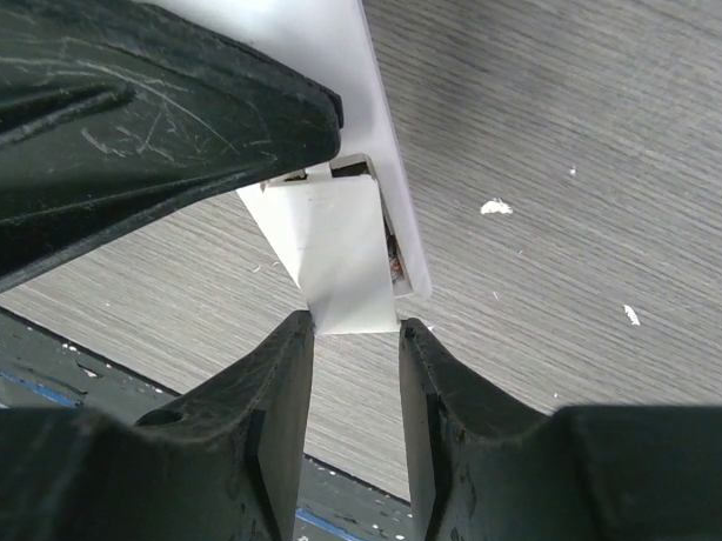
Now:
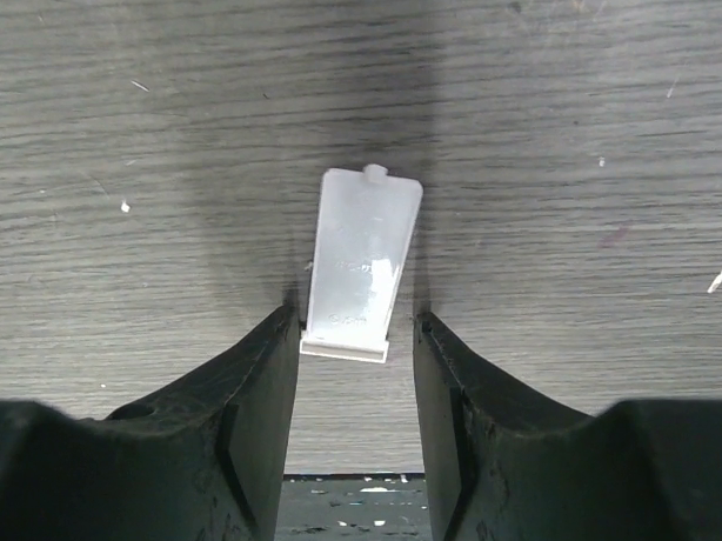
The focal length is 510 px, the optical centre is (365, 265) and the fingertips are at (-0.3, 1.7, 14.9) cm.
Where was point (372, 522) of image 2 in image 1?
[394, 534]
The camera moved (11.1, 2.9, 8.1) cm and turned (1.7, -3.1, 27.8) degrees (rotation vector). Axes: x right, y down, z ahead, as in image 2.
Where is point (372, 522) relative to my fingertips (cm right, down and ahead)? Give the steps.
Match in image 1: (394, 534)
Lens distortion: small
Corrected for the turn = (394, 534) rotated by (-1.7, 3.1, -27.8) degrees = (551, 504)
Parallax in x = 551 - 372 = 179 px
Pixels from centre = 551 - 365 = 186 px
Depth = (focal length * move right - pixels from centre * move ahead) / parallax = (510 * 11.1 - 186 * 8.1) / 179 = (5661 - 1506.6) / 179 = 4154.4 / 179 = 23.2 cm
Right of the camera = (x - centre x) * depth / focal length = (372 - 365) * 23.2 / 510 = 0.3 cm
Down from the camera = (y - centre y) * depth / focal length = (522 - 265) * 23.2 / 510 = 11.7 cm
From the fingertips = (right, down, depth) - fingertips = (0.3, 11.7, 23.2) - (-0.3, 1.7, 14.9) = (0.6, 10.0, 8.3) cm
Between the fingers? no
